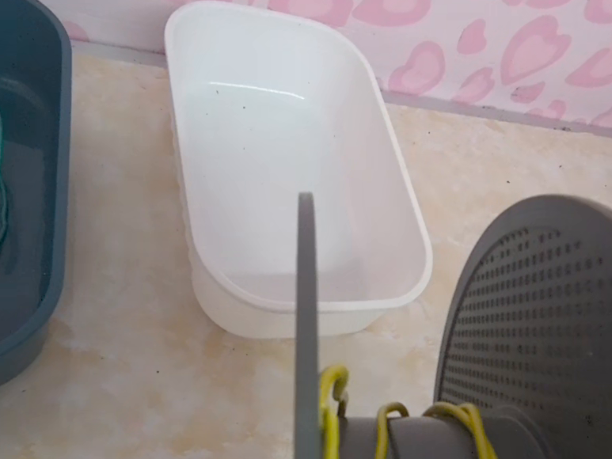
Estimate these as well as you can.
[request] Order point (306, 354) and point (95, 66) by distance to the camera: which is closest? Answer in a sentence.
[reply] Point (306, 354) is in front.
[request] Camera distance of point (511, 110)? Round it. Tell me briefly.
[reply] Maybe 66cm.
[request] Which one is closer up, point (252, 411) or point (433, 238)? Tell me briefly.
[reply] Point (252, 411), by the look of it.
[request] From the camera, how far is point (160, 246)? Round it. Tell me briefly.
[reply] 37cm.
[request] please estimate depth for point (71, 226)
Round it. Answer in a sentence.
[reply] Its depth is about 36cm.
